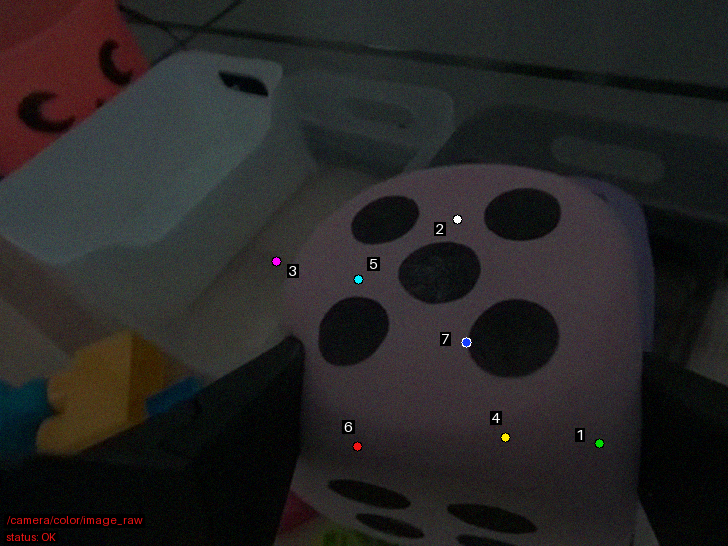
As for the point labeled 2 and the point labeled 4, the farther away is the point labeled 2.
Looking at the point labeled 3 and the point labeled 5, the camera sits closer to the point labeled 5.
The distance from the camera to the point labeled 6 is 8.6 centimeters.
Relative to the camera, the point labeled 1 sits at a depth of 7.3 centimeters.
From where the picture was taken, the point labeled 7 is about 8.1 centimeters away.
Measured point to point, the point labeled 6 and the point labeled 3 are 26.0 centimeters apart.
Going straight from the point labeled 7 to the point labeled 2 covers 2.8 centimeters.
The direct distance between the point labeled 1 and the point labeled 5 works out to 5.2 centimeters.
